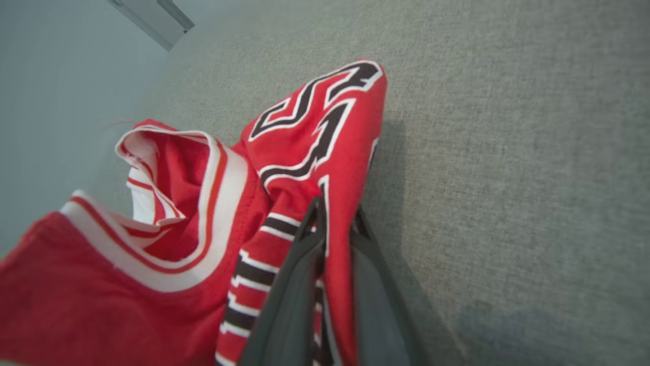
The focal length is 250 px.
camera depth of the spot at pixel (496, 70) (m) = 0.12
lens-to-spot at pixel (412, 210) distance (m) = 0.12
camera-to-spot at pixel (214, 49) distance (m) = 0.31
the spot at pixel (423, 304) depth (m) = 0.10
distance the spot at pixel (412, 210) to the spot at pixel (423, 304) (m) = 0.04
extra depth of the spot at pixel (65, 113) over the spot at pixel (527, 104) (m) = 0.45
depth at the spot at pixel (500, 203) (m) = 0.10
